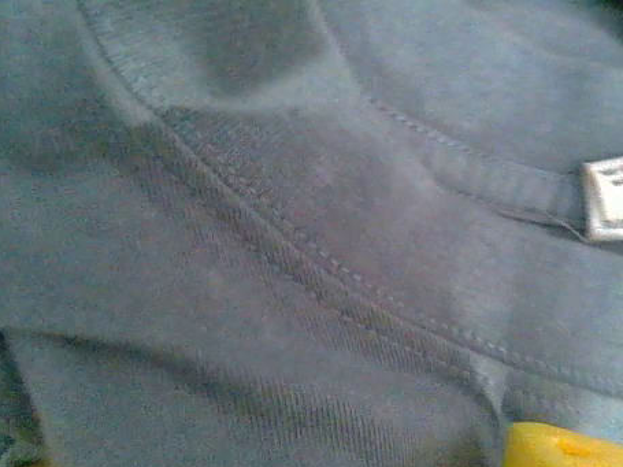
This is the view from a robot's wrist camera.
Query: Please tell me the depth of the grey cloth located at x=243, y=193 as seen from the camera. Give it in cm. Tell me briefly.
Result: About 8.0 cm.
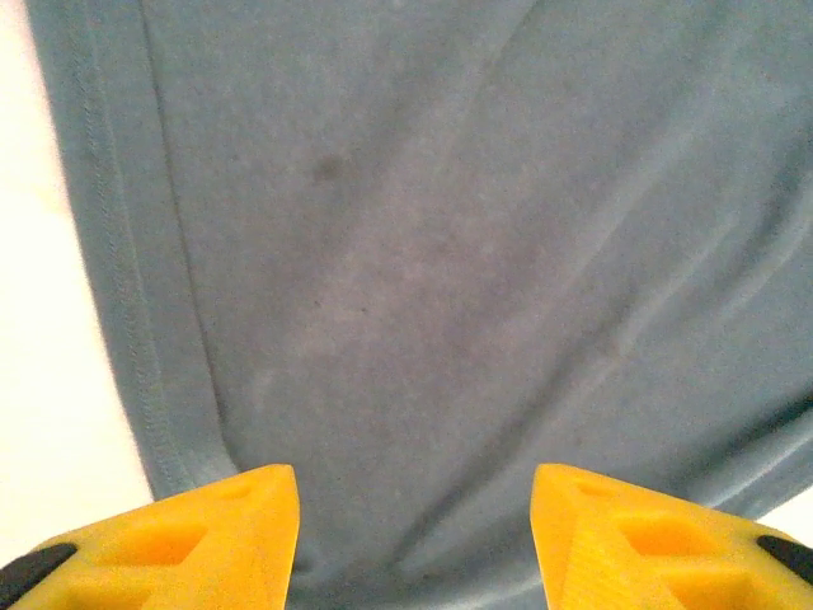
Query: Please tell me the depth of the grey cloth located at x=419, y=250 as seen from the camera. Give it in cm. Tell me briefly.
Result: About 19.0 cm.
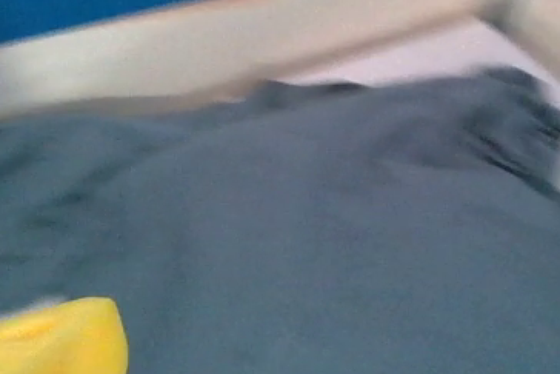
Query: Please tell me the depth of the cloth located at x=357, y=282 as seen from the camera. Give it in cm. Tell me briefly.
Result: About 50.8 cm.
